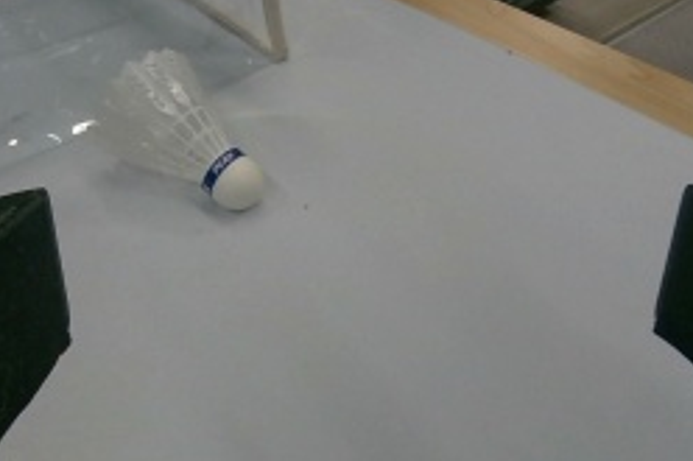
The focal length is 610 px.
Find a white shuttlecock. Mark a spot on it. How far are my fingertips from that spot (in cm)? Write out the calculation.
Where the fingertips would meet: pixel (365, 255), depth: about 11.2 cm
White shuttlecock: pixel (183, 135), depth: about 27.8 cm
Forward = object depth - fingertip depth = 27.8 - 11.2 = 16.6 cm
Right of the fingertips: about -7.0 cm
Down from the fingertips: about -4.5 cm
Distance = sqrt(forward^2 + right^2 + down^2) = sqrt(16.6^2 + (-7.0)^2 + (-4.5)^2) = 18.6 cm
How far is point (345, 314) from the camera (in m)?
0.250
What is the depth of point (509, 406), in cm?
22.2
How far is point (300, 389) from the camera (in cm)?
22.5
